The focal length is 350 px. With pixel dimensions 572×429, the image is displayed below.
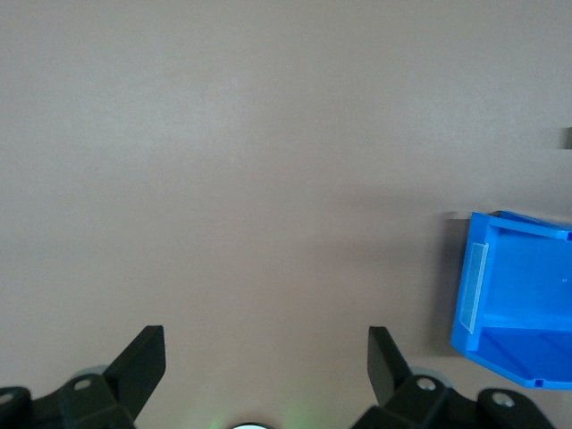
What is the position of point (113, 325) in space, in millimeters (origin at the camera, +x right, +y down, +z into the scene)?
(-333, 205, 656)

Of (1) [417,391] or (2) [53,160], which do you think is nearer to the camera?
(1) [417,391]

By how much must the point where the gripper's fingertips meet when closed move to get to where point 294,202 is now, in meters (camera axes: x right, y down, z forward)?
(0.020, -0.090, 0.442)

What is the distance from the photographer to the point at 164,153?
59.4 centimetres

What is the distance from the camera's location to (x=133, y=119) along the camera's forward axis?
1.917ft

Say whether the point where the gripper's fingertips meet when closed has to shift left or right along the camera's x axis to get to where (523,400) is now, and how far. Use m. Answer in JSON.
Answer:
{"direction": "right", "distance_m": 0.075}

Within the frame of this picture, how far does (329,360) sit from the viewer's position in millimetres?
663

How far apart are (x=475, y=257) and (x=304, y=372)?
0.38 m

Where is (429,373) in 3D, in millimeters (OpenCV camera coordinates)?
(272, 299, 665)

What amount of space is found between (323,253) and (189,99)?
1.148ft

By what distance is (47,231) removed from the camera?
62.4cm

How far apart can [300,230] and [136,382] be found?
0.50 m

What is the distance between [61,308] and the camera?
2.136 ft

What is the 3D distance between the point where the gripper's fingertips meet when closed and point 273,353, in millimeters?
535

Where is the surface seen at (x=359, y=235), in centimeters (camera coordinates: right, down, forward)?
(12.6, 3.1, 61.6)

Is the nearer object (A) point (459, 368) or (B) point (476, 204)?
(B) point (476, 204)

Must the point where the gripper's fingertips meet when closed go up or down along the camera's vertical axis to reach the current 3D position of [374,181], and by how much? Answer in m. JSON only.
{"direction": "up", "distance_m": 0.125}

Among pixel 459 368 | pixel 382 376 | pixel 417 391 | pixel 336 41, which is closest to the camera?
pixel 417 391

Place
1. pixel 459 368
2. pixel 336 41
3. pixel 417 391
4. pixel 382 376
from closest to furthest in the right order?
pixel 417 391
pixel 382 376
pixel 336 41
pixel 459 368

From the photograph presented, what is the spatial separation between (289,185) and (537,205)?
0.44m

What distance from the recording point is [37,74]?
0.57 m

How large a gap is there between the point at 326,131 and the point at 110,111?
1.206 ft

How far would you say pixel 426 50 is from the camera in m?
0.56

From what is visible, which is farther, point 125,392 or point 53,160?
point 53,160

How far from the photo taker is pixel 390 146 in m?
0.59

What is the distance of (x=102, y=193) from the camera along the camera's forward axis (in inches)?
23.97

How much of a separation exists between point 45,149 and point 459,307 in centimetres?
77.5
